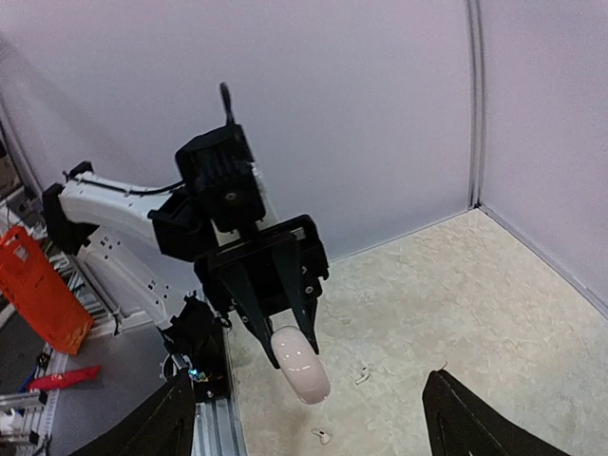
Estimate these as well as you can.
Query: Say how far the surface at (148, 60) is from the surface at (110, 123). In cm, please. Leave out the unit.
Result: 14
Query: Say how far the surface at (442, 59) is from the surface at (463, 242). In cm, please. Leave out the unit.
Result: 43
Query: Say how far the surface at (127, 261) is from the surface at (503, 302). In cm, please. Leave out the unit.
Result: 68
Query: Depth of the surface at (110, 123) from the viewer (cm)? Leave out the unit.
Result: 52
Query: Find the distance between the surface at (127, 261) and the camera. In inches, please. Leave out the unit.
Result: 18
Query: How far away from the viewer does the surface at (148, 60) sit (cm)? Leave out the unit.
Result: 48
